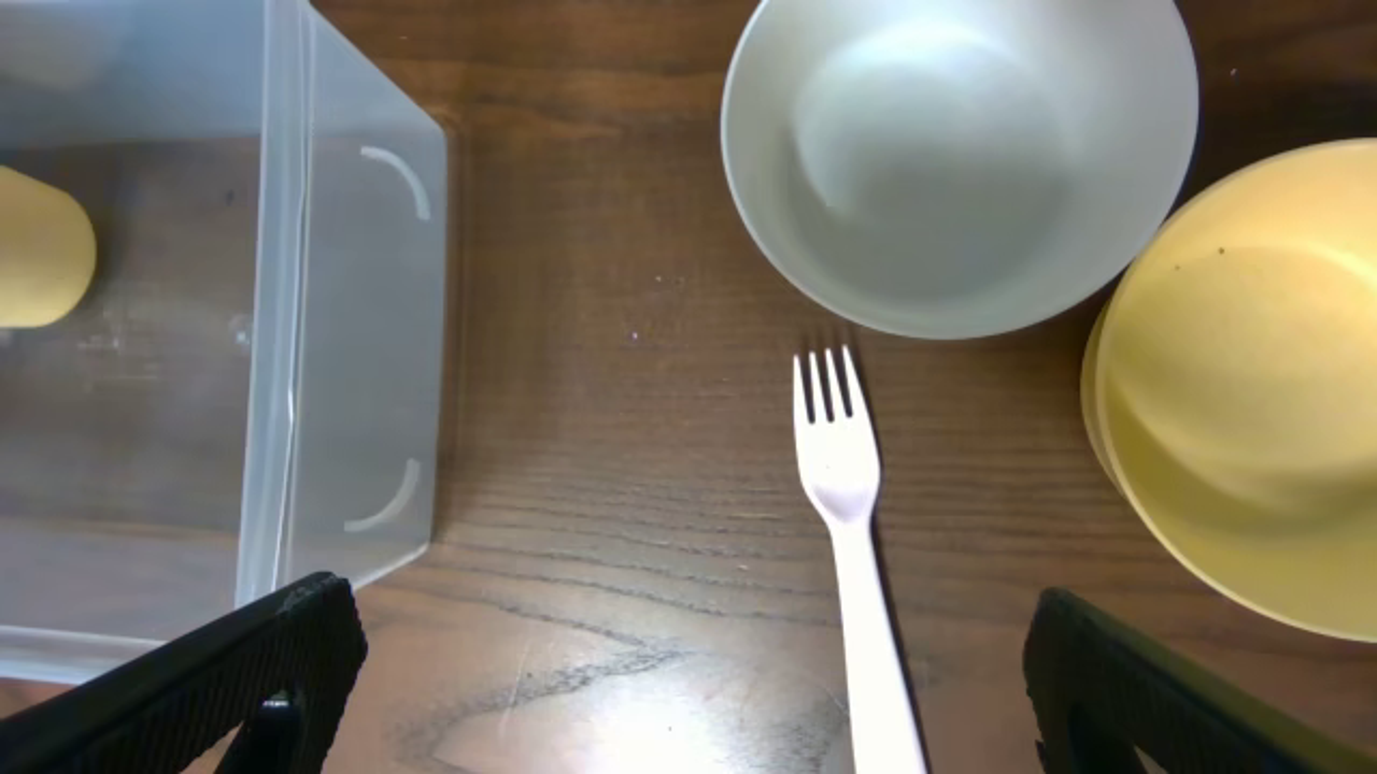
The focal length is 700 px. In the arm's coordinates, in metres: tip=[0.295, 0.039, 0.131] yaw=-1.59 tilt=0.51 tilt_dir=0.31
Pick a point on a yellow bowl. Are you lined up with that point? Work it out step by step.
Yellow bowl: pixel (1231, 357)
Spot straight below the gripper: (761, 510)
Offset right in the picture ≈ 0.142 m
Offset up in the picture ≈ 0.049 m
Picture right, in the arm's axes = (cos(yaw), sin(yaw)) = (cos(-1.59), sin(-1.59)) = (-0.019, -1.000)
Picture up, in the arm's axes = (-sin(yaw), cos(yaw)) = (1.000, -0.019)
Move = offset right · picture right + offset up · picture up = 0.142 · (-0.019, -1.000) + 0.049 · (1.000, -0.019) = (0.046, -0.143) m
New position = tip + move = (0.295, 0.039) + (0.046, -0.143) = (0.341, -0.104) m
Distance to move = √(0.046² + (-0.143)²) = 0.150 m
Lined up (within 0.02 m)? 0.150 ≥ 0.02, so no
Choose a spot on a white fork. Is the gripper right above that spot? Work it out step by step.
White fork: pixel (833, 441)
Spot straight below the gripper: (761, 510)
Offset right in the picture ≈ 0.025 m
Offset up in the picture ≈ 0.023 m
Picture right, in the arm's axes = (cos(yaw), sin(yaw)) = (cos(-1.59), sin(-1.59)) = (-0.019, -1.000)
Picture up, in the arm's axes = (-sin(yaw), cos(yaw)) = (1.000, -0.019)
Move = offset right · picture right + offset up · picture up = 0.025 · (-0.019, -1.000) + 0.023 · (1.000, -0.019) = (0.023, -0.025) m
New position = tip + move = (0.295, 0.039) + (0.023, -0.025) = (0.318, 0.014) m
Distance to move = √(0.023² + (-0.025)²) = 0.034 m
Lined up (within 0.02 m)? 0.034 ≥ 0.02, so no
